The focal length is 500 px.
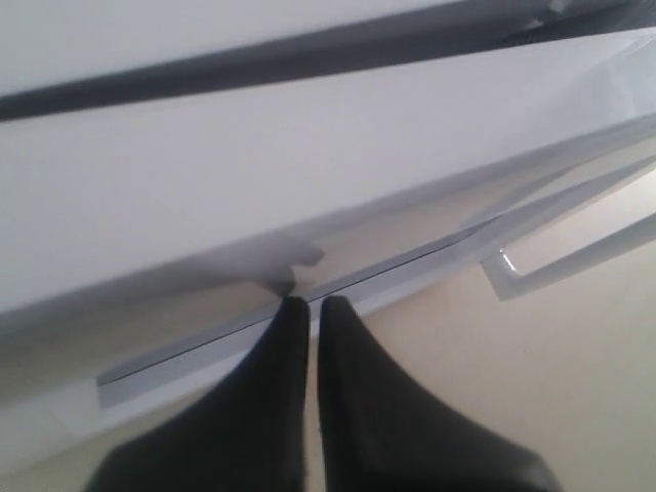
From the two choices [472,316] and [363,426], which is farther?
[472,316]

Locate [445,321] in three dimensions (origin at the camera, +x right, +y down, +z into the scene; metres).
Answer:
(0.091, 0.075, 0.385)

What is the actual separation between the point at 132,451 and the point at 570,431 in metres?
0.404

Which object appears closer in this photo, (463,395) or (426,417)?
(426,417)

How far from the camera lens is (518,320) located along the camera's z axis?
1.344ft

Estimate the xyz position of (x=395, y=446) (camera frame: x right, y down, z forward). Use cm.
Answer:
(0.8, 2.6, 6.0)

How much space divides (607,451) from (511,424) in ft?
0.276

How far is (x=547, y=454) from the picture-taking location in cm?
36.5

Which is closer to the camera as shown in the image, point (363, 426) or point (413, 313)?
point (363, 426)

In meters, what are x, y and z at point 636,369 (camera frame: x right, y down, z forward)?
(0.260, 0.123, 0.427)

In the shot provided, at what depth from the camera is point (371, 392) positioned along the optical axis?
77 mm

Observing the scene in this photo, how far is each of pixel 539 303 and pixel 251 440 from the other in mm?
411

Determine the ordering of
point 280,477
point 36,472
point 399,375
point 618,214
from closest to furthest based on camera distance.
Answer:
point 280,477 → point 399,375 → point 36,472 → point 618,214

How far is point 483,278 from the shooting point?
1.364 ft

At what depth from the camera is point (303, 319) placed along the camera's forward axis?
0.108 m

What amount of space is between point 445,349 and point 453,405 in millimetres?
39

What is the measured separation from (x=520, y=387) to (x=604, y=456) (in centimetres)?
8.0

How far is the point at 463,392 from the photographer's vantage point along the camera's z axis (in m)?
0.364

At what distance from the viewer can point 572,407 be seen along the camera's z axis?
15.34 inches

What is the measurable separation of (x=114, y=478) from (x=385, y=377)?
44mm

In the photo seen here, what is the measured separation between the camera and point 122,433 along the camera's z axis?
284 millimetres

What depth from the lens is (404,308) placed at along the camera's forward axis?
379 millimetres

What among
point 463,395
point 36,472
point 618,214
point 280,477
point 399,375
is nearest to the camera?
point 280,477
